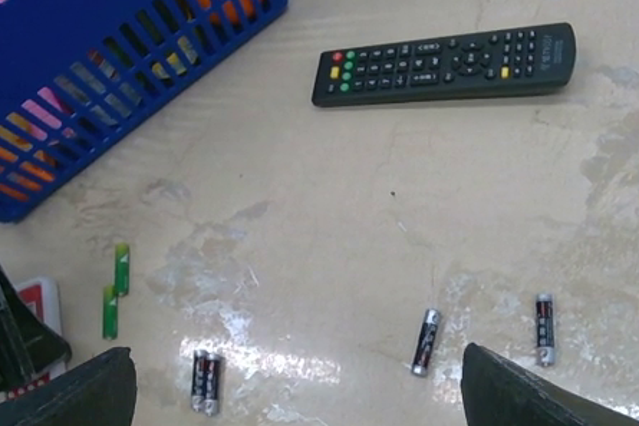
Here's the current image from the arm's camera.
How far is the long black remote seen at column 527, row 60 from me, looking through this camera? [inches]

15 in.

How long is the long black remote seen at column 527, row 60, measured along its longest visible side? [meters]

0.18 m.

